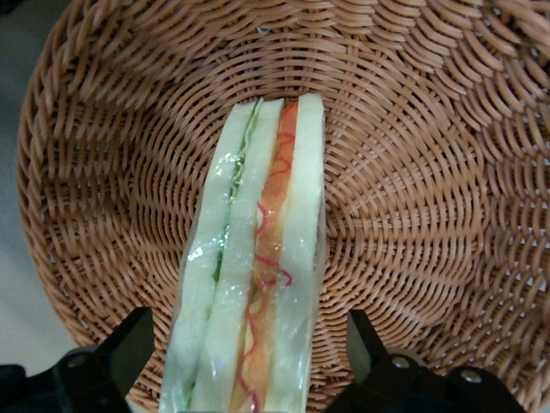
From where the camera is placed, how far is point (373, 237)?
0.191 m

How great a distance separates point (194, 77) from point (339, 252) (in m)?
0.128

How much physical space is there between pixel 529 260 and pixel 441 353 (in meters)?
0.075

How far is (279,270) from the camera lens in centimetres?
12.3

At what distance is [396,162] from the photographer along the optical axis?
0.575ft

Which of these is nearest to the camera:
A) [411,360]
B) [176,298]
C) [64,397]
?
[64,397]

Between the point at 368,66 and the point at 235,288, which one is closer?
the point at 235,288

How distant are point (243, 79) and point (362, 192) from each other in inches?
3.49

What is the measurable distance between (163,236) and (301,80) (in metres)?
0.130

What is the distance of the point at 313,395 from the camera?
22.6 centimetres

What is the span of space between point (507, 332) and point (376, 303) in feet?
0.220

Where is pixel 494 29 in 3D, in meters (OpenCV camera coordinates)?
(0.082, -0.069, 0.126)

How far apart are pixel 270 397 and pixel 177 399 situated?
31mm

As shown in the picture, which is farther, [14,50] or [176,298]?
[14,50]

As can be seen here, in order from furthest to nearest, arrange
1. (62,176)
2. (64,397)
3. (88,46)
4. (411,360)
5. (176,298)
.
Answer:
(62,176), (88,46), (176,298), (411,360), (64,397)

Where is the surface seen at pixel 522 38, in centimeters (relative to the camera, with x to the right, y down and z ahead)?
(9.0, -6.3, 12.2)

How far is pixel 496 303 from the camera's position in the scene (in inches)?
7.04

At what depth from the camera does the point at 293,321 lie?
0.388 feet

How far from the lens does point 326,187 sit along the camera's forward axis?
0.606 ft

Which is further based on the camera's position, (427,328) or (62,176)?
(427,328)

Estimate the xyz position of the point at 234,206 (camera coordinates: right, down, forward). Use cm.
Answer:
(-1.8, -0.2, 13.8)

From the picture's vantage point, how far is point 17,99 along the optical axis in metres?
0.224

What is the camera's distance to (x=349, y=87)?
0.170m
